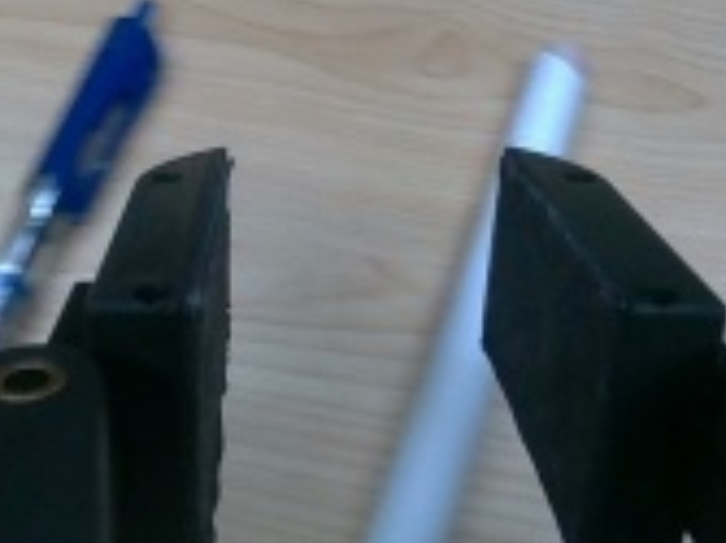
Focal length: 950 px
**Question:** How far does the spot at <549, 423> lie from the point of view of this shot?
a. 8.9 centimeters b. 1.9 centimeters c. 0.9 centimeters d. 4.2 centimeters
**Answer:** a

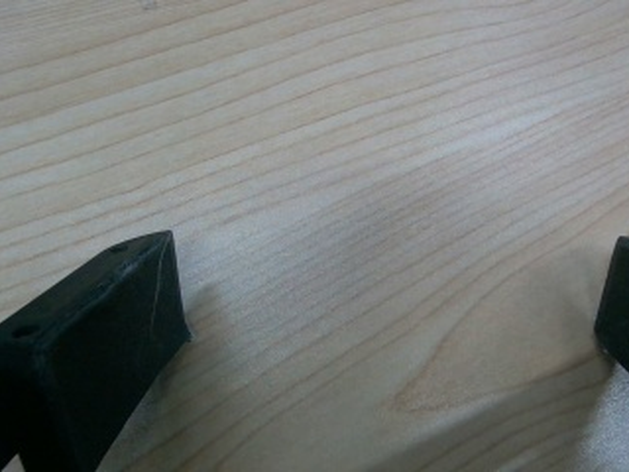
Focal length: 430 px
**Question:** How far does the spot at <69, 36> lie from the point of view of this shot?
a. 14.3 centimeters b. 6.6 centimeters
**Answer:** a

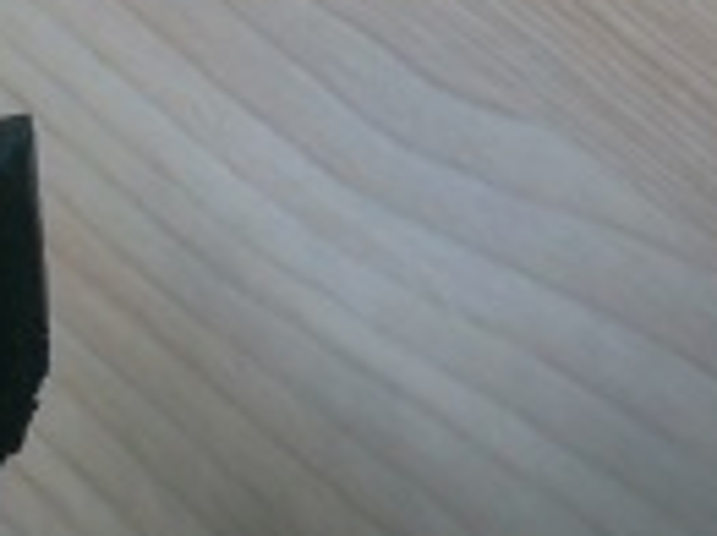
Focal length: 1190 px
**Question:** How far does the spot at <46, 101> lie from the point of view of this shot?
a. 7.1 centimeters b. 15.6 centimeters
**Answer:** b

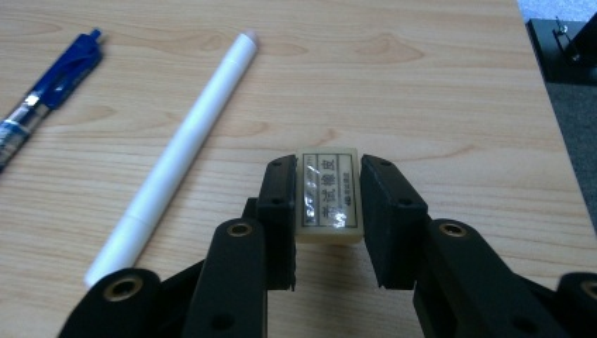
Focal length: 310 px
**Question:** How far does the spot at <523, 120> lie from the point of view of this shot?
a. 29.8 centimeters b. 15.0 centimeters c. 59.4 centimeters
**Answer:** b

